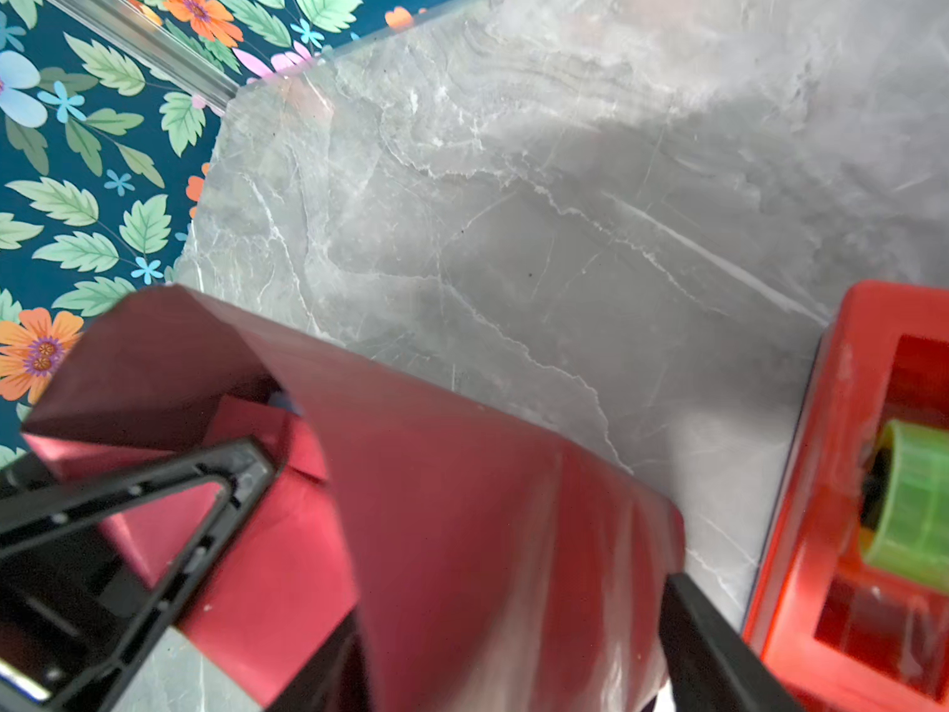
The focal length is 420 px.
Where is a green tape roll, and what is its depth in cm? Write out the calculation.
Location: (935, 478)
Opposite edges: (915, 581), (948, 431)
Apparent size = sqrt((948 - 915)^2 + (581 - 431)^2) = 154 px
True size: about 3.7 cm
Distance from the camera = focal length * true size / apparent size = 420 * 3.7 / 154 = 10.1 cm
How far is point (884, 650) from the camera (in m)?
0.122
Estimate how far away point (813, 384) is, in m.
0.169
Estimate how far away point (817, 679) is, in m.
0.124
